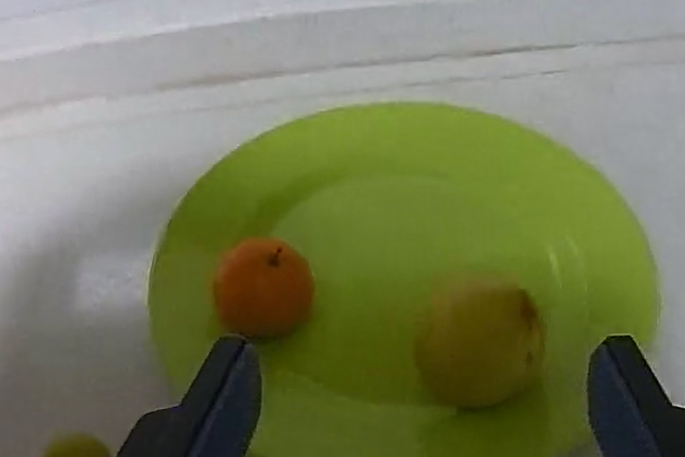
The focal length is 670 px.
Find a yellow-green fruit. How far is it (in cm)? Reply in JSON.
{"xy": [481, 344], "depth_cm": 22.3}
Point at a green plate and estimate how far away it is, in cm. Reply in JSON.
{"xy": [415, 159], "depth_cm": 35.3}
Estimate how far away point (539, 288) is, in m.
0.292
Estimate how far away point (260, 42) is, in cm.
41.3
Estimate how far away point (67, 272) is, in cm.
29.5
